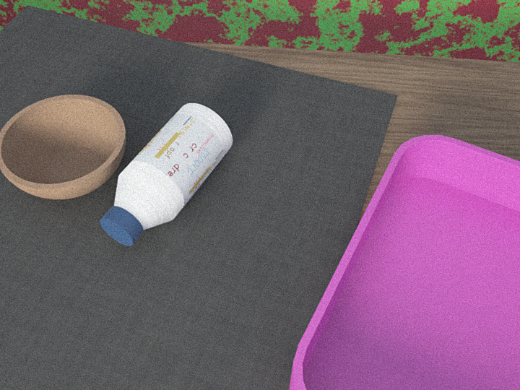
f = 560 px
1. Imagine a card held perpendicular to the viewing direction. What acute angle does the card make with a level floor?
37 deg
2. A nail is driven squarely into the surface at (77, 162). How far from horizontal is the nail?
90 deg
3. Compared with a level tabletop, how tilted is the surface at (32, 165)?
47 deg
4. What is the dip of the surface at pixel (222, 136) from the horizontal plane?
62 deg
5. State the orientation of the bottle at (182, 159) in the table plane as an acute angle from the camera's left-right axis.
61 deg
